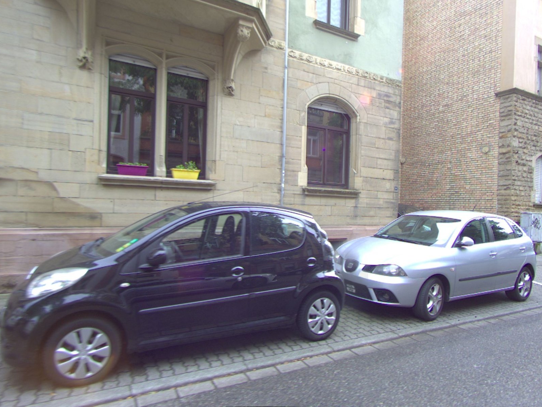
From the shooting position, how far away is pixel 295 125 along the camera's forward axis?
7.45m

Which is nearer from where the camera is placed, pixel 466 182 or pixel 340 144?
pixel 340 144

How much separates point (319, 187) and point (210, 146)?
8.81 ft

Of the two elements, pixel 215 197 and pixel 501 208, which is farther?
pixel 501 208

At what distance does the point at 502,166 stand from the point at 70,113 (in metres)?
13.0

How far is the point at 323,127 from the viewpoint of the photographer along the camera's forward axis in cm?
815

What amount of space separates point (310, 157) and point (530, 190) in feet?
27.9

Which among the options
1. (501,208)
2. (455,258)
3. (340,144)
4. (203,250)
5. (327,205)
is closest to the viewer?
(203,250)

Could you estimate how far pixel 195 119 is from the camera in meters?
6.75

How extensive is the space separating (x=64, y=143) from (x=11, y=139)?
0.66 m

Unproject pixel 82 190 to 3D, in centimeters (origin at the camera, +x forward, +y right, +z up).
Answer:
(521, -297, 20)

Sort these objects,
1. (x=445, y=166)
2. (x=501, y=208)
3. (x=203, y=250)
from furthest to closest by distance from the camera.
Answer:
(x=445, y=166) → (x=501, y=208) → (x=203, y=250)

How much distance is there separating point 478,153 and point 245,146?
10.1 m

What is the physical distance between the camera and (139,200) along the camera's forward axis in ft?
18.4

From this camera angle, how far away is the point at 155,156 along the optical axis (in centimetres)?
581

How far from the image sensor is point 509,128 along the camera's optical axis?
38.2 feet

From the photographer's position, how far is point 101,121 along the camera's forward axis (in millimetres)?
5461

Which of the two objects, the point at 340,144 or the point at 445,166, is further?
the point at 445,166

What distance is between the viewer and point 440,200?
13.7 m

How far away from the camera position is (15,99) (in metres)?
4.78

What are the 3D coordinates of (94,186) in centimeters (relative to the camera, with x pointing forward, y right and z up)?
(528, -283, 26)

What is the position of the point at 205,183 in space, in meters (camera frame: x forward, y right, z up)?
(6.12, -1.22, 0.35)

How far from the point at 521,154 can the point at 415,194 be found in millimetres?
3962
